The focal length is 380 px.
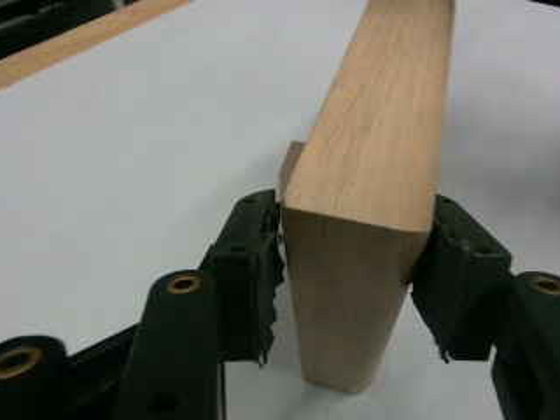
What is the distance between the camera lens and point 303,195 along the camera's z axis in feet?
0.230

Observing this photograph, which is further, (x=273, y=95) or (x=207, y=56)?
(x=207, y=56)

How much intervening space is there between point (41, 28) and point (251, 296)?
2.178m

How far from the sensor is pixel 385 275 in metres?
0.079

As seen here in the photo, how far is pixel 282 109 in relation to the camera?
0.956ft

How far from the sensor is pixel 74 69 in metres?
0.351

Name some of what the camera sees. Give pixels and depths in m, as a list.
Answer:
- bar [380,132]: 0.081 m

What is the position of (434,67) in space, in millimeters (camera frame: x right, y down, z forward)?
(42, -38, 98)

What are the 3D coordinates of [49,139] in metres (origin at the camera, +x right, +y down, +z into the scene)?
(-0.168, -0.052, 0.290)

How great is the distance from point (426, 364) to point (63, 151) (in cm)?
27.0

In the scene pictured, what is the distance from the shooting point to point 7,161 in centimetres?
27.6

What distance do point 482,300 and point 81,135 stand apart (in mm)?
296

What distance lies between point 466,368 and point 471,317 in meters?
0.118

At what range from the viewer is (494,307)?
0.067 metres

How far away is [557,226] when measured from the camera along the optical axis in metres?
0.205

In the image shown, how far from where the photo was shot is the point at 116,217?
23.6 cm

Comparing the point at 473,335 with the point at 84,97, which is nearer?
the point at 473,335

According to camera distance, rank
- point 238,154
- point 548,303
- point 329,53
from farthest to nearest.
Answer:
point 329,53, point 238,154, point 548,303
